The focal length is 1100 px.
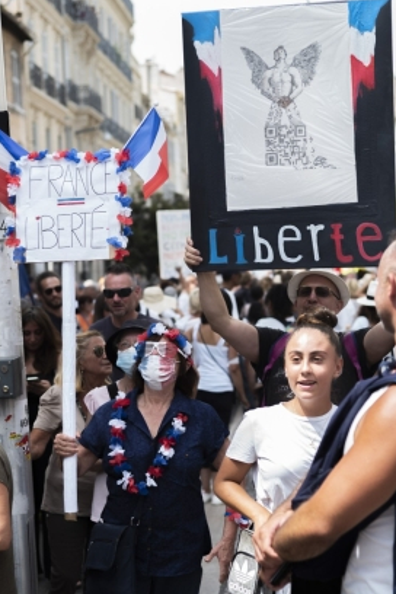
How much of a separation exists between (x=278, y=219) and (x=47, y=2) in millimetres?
40717

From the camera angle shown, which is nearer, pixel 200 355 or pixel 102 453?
pixel 102 453

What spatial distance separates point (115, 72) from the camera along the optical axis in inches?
2378

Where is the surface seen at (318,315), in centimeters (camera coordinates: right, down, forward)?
(52, 8, 481)

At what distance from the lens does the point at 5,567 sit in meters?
4.25

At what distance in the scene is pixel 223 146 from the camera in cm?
515

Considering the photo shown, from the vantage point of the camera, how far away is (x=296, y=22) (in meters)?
5.14

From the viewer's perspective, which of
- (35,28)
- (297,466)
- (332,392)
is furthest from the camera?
(35,28)

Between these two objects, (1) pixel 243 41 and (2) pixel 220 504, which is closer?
(1) pixel 243 41

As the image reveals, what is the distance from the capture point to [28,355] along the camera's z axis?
7565 millimetres

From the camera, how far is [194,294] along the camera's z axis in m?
11.5

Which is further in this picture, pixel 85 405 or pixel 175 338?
pixel 85 405

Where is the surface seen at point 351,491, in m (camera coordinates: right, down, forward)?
(0.38, 0.48, 2.71)

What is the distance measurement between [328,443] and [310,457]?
1119 millimetres

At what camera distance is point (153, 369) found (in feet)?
16.3

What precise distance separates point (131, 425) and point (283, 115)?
1.60 metres

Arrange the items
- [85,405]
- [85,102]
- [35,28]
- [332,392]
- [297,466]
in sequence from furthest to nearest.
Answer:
[85,102]
[35,28]
[85,405]
[332,392]
[297,466]

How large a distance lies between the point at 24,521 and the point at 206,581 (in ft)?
8.26

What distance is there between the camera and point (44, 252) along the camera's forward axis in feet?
16.6

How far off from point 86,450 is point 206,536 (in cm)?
68

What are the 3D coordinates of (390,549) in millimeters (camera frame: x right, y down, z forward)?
(499, 653, 2825)

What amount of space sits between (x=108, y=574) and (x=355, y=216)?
1.98m

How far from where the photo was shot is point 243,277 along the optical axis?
18.6 m
